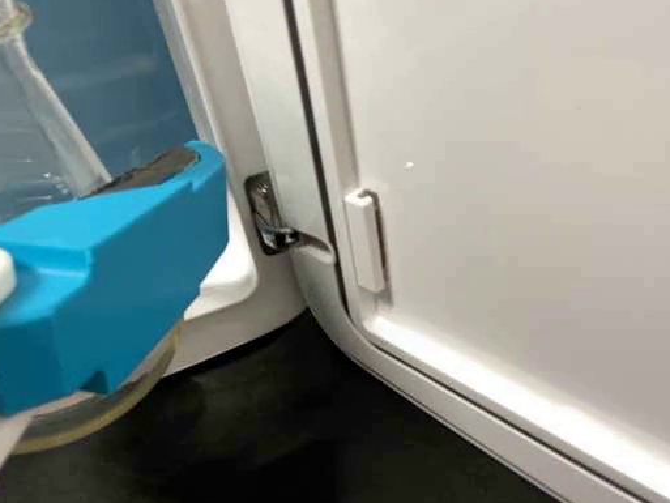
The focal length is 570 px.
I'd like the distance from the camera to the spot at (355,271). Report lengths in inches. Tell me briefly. It's 7.1 inches away.
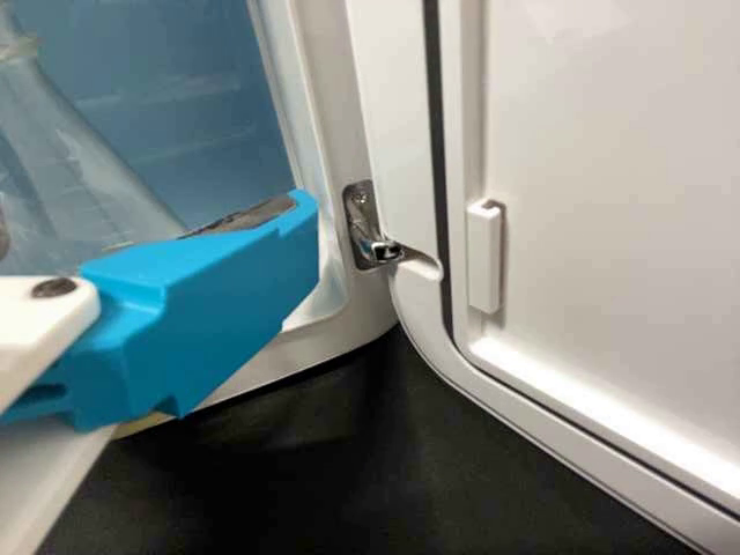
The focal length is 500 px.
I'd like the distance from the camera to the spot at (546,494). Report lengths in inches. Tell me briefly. It's 6.1 inches away.
